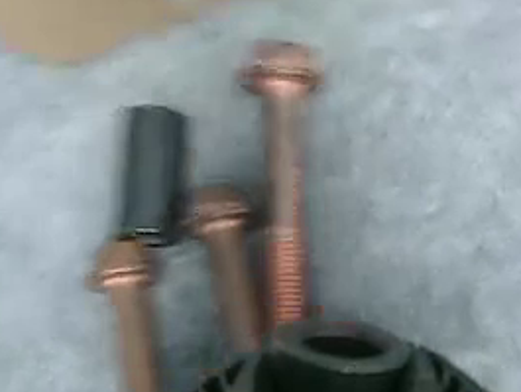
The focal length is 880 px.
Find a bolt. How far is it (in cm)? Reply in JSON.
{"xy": [219, 205], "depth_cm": 21.4}
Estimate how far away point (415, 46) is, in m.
0.21
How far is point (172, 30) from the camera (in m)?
0.25
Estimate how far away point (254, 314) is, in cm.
21.0
